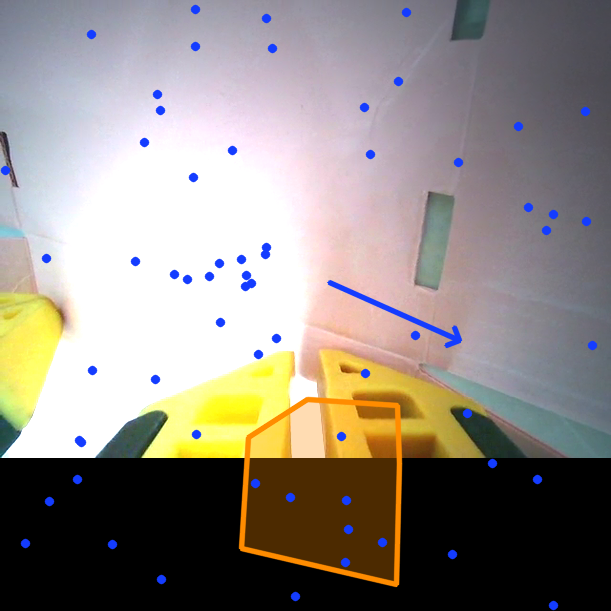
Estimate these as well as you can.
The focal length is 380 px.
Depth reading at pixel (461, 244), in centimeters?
about 7 centimeters
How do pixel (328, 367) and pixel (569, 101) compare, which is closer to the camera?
pixel (569, 101)
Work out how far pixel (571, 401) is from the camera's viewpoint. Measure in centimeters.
about 7 centimeters
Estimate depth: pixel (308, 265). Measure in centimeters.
about 9 centimeters
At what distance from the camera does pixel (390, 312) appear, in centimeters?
about 8 centimeters
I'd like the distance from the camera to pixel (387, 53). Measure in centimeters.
about 7 centimeters
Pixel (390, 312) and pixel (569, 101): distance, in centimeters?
about 5 centimeters
